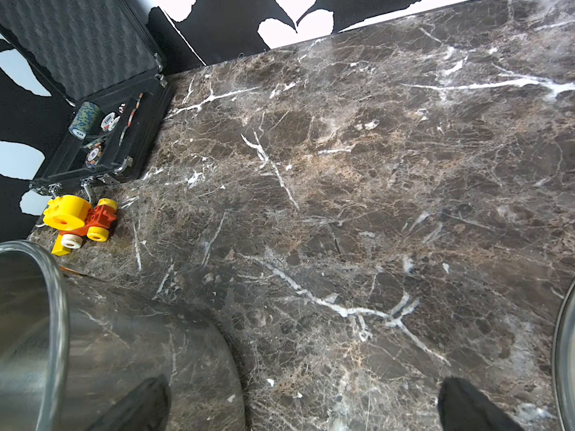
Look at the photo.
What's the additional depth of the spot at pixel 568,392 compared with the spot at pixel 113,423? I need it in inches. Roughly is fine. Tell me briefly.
It's 4 inches farther away.
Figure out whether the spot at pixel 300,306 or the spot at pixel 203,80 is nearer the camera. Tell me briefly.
The closer one is the spot at pixel 300,306.
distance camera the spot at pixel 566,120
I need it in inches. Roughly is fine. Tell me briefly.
About 9 inches from the camera.
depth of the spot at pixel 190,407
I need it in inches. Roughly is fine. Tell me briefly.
8 inches or so.
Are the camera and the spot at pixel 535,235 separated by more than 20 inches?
No
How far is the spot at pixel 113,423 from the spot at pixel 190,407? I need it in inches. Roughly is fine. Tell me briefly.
6 inches or so.
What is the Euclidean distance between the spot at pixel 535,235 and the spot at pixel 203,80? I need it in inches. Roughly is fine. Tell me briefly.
22 inches
